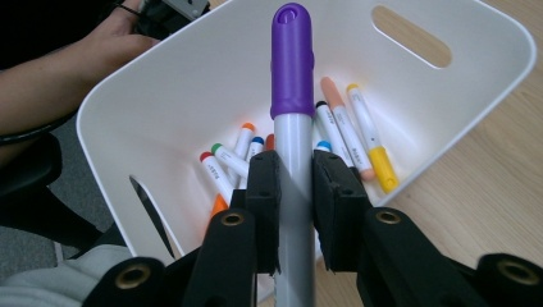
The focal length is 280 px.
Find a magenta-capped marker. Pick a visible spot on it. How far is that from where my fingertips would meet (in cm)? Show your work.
Where the fingertips would meet: at (293, 169), depth ≈ 11.2 cm
Magenta-capped marker: at (292, 59), depth ≈ 10.2 cm
Forward = object depth - fingertip depth = 10.2 - 11.2 = -1.0 cm
Right of the fingertips ≈ -0.1 cm
Down from the fingertips ≈ -4.1 cm
Distance = √(forward² + right² + down²) = √((-1.0)² + (-0.1)² + (-4.1)²) = 4.2 cm
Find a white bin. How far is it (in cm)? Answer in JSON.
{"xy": [172, 105], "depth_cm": 24.3}
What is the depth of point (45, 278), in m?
0.334
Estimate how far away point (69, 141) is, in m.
1.134
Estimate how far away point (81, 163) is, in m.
1.082
